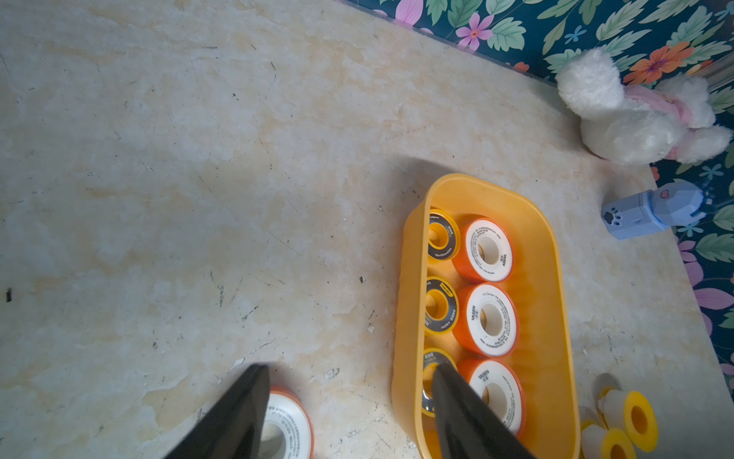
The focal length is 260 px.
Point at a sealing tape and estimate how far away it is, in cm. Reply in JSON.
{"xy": [483, 262], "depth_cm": 27.7}
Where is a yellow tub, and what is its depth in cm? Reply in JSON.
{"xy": [539, 357], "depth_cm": 25.1}
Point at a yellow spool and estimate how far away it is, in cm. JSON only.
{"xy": [625, 408], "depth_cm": 29.7}
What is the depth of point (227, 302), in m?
0.220
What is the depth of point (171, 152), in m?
0.239
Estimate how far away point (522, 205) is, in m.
0.275
